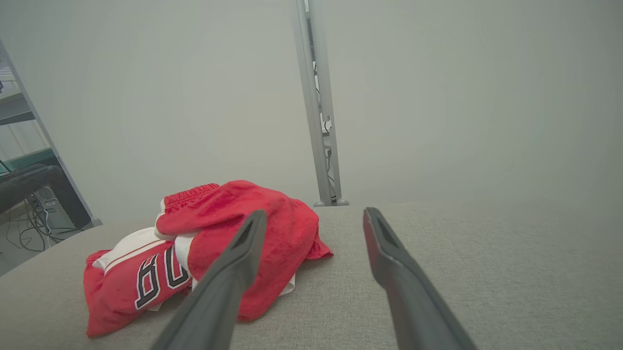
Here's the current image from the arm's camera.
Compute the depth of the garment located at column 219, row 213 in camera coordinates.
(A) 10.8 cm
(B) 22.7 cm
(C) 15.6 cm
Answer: B
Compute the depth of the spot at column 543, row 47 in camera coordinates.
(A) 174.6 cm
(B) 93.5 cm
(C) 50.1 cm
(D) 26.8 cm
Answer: C
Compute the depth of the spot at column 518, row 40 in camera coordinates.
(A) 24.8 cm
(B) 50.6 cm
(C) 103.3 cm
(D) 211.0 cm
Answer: B
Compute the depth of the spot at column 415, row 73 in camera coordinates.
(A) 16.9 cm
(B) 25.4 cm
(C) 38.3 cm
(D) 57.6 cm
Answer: D
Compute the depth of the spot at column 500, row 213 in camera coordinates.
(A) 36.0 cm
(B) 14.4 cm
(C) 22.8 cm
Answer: A
